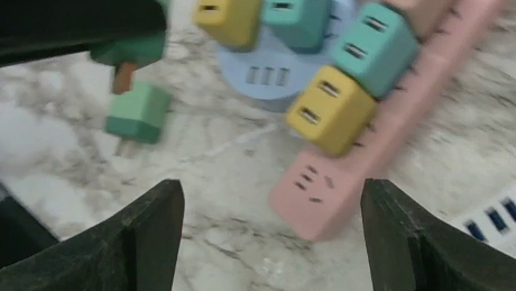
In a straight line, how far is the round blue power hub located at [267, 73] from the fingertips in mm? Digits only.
194
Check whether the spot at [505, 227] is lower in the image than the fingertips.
yes
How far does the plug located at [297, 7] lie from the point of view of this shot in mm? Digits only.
282
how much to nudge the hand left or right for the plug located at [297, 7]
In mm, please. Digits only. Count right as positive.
9
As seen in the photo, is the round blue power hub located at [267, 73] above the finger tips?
yes
